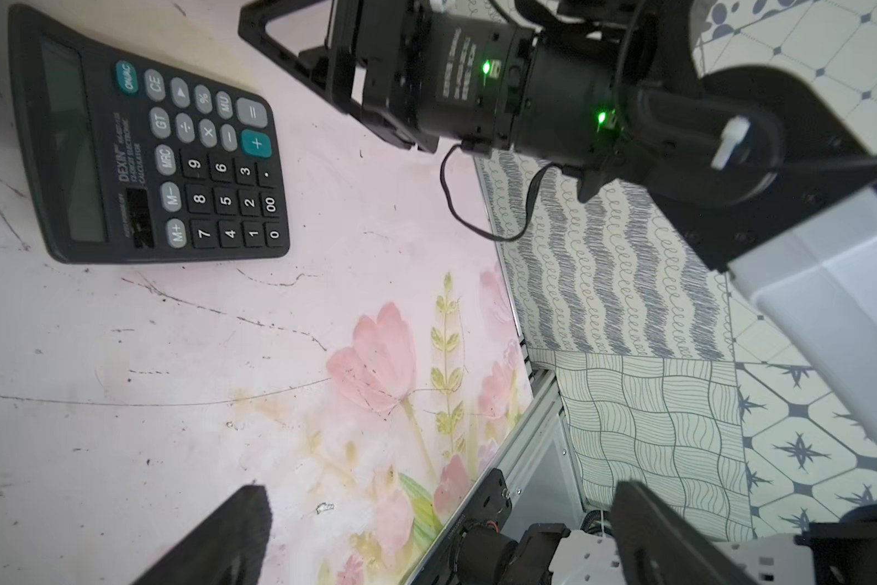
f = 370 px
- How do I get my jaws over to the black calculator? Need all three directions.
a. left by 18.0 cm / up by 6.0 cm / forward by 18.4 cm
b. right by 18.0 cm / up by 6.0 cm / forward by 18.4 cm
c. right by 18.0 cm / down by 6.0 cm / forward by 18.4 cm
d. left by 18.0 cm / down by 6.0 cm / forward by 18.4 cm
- a.
